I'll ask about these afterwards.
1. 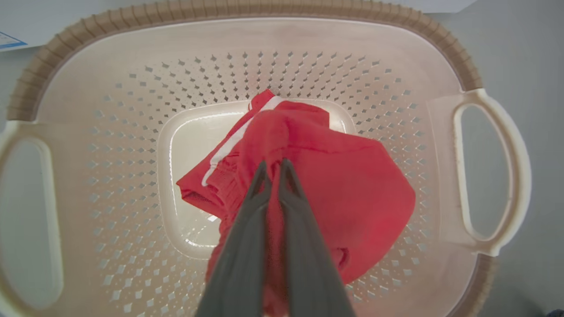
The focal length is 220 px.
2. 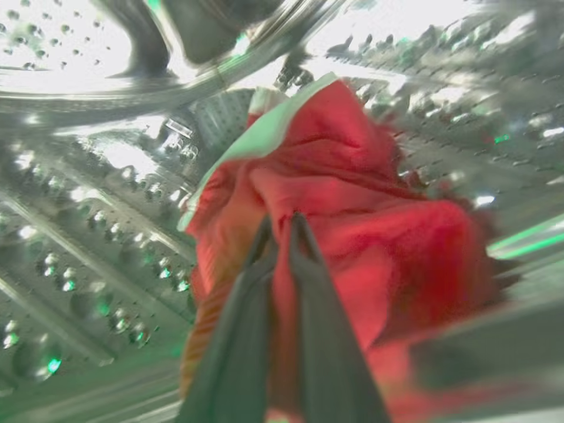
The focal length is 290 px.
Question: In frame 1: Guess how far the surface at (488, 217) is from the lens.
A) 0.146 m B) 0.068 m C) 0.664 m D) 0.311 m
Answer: D

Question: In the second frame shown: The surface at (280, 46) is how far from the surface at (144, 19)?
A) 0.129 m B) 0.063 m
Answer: A

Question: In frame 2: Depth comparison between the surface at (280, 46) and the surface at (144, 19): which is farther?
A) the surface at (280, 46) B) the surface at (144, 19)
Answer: A

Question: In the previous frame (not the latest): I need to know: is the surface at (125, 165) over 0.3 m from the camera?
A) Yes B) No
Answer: B

